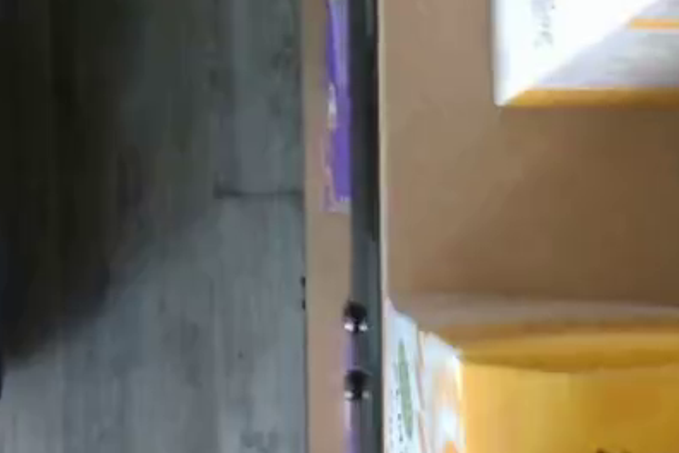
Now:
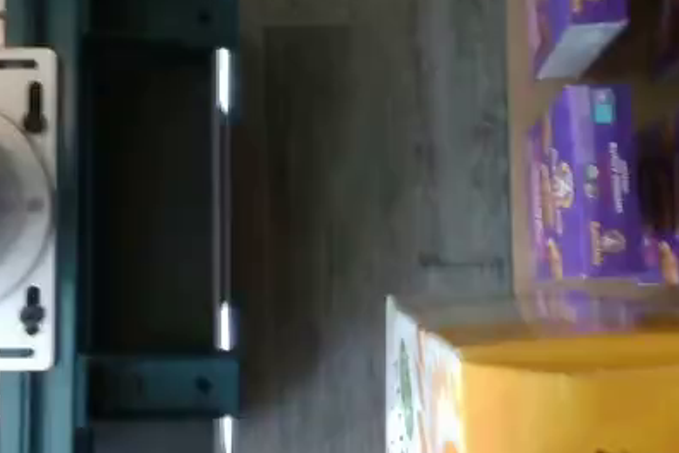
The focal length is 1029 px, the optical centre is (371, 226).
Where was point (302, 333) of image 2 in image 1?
[89, 266]
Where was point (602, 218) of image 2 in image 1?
hidden
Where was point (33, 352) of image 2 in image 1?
out of view
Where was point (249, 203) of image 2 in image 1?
[31, 128]
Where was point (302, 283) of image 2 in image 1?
[90, 214]
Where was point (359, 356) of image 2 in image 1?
[150, 289]
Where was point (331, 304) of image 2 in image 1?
[121, 236]
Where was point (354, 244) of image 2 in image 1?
[145, 173]
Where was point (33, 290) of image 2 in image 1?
out of view
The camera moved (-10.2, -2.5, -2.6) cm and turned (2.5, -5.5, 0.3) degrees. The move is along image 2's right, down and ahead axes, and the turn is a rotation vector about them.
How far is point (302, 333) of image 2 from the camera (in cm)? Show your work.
In image 1: (89, 266)
Lens distortion: small
Corrected for the turn = (89, 266) rotated by (-2.5, 5.5, -0.3) degrees = (193, 311)
Shift in x = 193 − 302 = -109 px
Pixels from centre = 193 − 371 = -178 px
Depth = (focal length × move right − pixels from centre × move ahead) / shift = (1029 × (-10.2) − (-178) × (-2.6)) / (-109) = (-10495.8 − 462.8) / (-109) = -10958.6 / (-109) = 100.5 cm
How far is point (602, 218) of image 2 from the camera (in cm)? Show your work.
In image 1: hidden, so can't triangulate
Depth by eye ≈ 73.8 cm
